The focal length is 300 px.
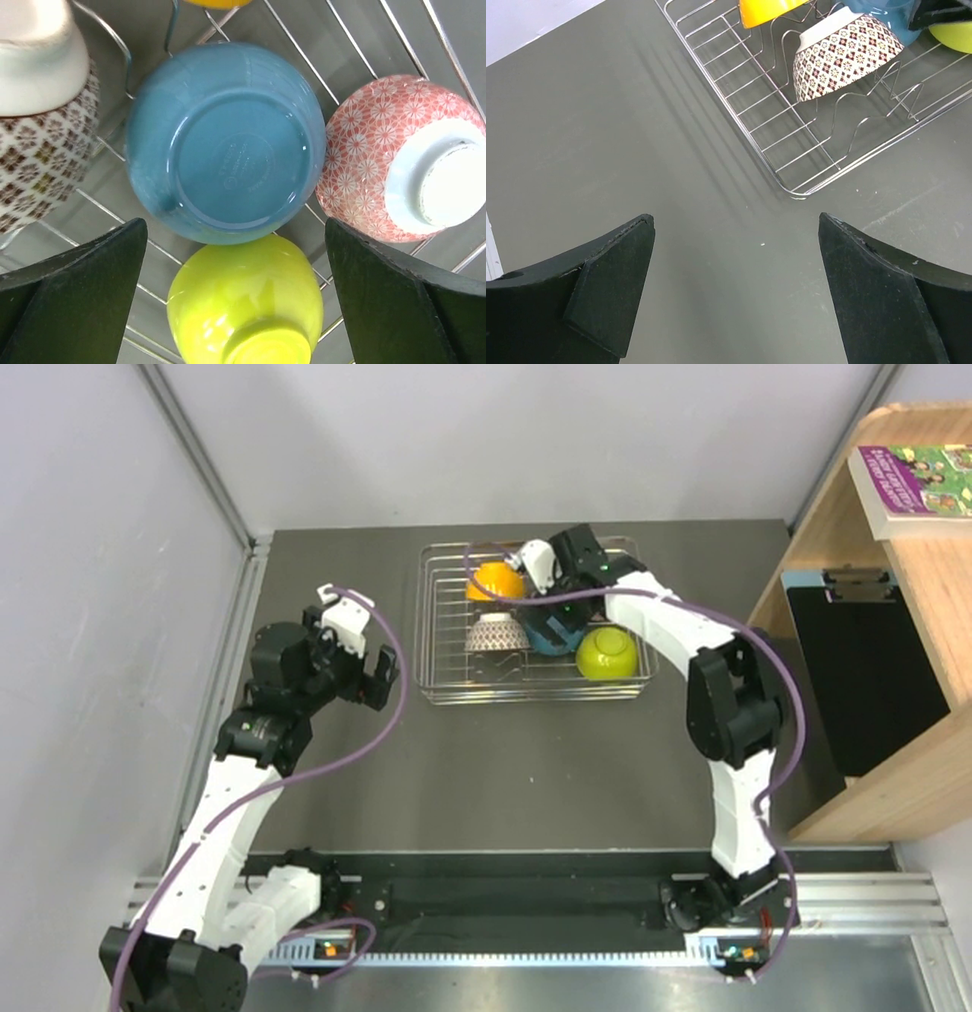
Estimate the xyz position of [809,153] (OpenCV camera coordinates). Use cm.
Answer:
(9.6, -3.7, 37.3)

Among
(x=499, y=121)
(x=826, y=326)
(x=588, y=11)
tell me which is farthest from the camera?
(x=588, y=11)

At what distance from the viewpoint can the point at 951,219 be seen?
33.1 cm

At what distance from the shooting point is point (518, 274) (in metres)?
0.074

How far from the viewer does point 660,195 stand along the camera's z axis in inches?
15.21

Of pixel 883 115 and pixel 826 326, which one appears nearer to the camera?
pixel 826 326

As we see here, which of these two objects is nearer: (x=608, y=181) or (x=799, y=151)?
(x=799, y=151)

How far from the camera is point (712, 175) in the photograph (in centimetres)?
38.3

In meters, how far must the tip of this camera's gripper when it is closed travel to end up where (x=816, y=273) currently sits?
0.225

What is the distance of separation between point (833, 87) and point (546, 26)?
1.576ft

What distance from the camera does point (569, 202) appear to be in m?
0.403

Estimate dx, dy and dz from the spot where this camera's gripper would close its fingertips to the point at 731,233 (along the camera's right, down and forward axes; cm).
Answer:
(-0.3, 4.2, 21.2)

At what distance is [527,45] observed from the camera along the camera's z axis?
0.491 meters

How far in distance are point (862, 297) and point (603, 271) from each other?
0.084 m

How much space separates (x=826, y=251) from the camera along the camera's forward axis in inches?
5.26

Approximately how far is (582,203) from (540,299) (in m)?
0.372

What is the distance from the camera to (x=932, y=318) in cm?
6.1

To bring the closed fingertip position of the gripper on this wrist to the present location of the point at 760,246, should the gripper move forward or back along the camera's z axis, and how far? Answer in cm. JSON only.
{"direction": "forward", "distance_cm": 20.3}

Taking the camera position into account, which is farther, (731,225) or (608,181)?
(608,181)

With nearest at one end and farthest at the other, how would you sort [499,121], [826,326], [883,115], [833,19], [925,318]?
1. [925,318]
2. [833,19]
3. [826,326]
4. [883,115]
5. [499,121]

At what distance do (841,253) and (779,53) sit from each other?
36.6 cm

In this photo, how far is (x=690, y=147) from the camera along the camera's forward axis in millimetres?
398

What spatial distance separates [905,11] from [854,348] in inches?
14.00

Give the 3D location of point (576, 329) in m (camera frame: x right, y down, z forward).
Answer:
(-0.042, 0.039, 0.078)

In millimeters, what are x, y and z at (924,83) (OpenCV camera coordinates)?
(245, -127, 376)

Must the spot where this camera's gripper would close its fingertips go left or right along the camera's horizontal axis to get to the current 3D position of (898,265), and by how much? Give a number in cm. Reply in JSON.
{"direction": "right", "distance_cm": 4.5}

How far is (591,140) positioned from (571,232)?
0.132m
